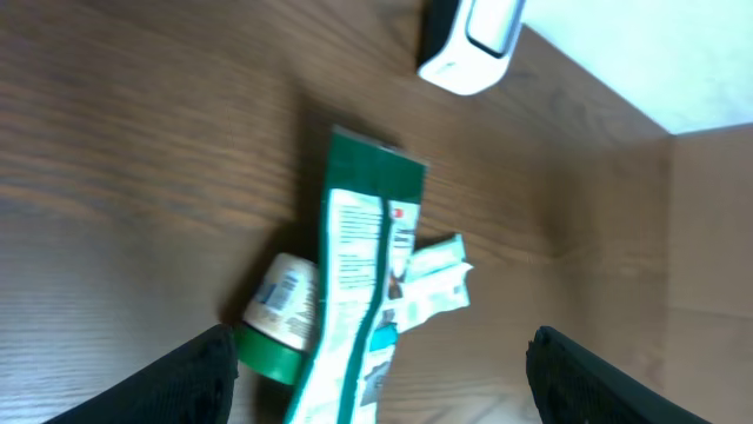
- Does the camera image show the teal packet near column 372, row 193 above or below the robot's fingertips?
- In the camera image, the teal packet near column 372, row 193 is above the robot's fingertips.
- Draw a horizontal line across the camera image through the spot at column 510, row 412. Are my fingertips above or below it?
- In the camera image, the fingertips are above the spot at column 510, row 412.
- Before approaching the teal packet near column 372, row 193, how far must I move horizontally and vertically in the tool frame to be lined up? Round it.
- Left by 1 centimeter, down by 5 centimeters.
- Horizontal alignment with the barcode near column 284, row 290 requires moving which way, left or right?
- Left.
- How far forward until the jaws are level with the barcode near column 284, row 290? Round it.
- 15 centimeters.
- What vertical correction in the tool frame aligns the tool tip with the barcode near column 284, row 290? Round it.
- Move the gripper 10 centimeters down.
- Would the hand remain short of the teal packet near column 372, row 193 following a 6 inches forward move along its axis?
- Yes.
